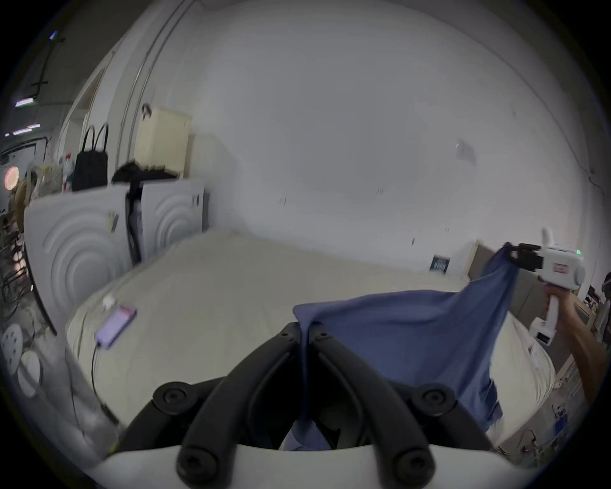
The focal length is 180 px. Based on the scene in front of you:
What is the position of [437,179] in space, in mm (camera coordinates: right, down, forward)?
(932, -470, 1007)

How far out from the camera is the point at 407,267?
1.211 meters

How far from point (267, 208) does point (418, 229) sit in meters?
1.102

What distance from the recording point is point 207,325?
0.419 metres

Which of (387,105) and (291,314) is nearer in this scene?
(291,314)

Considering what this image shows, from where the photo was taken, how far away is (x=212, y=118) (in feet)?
3.625

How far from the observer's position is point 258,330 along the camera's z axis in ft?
1.487

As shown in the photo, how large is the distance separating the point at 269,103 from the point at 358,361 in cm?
147.0

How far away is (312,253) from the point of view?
108.4cm

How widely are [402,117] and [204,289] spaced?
149.8 centimetres

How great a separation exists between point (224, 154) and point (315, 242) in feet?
3.174

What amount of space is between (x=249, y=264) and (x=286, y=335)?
744mm

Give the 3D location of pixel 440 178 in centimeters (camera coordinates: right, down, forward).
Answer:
(96.3, -47.5, 100.0)

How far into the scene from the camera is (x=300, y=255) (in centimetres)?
101.6

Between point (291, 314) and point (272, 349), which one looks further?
point (291, 314)

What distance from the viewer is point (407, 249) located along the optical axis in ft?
3.874

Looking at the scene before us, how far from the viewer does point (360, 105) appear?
948mm

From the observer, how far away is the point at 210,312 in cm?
46.7

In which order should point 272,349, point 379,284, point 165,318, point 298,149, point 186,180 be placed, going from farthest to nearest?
1. point 298,149
2. point 186,180
3. point 379,284
4. point 165,318
5. point 272,349

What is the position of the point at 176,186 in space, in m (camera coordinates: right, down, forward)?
(-0.772, -0.351, 0.861)

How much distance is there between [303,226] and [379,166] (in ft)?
2.174

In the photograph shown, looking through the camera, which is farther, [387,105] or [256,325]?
[387,105]

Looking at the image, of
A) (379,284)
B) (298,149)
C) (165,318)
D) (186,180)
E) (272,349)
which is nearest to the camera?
(272,349)
